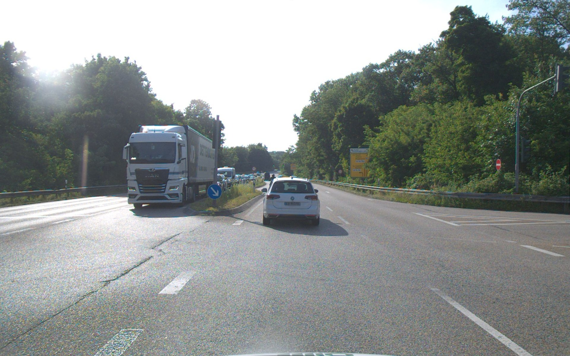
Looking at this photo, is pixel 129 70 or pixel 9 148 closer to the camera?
pixel 9 148

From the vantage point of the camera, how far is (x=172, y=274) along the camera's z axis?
7326 mm

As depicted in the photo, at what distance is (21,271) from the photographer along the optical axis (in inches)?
298

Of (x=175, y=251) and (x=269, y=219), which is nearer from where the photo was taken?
(x=175, y=251)

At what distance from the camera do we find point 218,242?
10.9 metres

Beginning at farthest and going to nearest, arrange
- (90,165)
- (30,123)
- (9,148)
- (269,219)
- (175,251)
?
(90,165) > (30,123) > (9,148) > (269,219) > (175,251)

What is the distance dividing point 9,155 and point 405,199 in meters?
32.2

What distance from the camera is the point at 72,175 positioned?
1691 inches

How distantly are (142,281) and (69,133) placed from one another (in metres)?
49.3

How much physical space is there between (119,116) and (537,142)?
44.2 meters

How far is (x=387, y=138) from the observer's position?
45158 millimetres

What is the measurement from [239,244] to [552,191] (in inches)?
761

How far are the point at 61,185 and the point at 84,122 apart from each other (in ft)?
47.2

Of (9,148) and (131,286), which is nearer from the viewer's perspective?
(131,286)

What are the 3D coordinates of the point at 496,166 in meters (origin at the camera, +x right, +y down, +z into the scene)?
(11.33, -0.46, 26.20)

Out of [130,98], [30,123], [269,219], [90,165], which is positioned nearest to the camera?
[269,219]

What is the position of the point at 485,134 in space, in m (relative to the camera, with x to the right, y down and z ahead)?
(13.11, -2.60, 32.06)

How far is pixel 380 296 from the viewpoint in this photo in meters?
6.06

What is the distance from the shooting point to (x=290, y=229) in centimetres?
1370

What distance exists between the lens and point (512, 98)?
29279 millimetres

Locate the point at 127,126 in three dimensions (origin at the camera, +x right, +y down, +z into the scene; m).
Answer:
(-19.54, -5.59, 57.79)

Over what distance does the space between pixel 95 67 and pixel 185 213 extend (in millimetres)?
59025

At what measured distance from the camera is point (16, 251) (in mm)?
9926
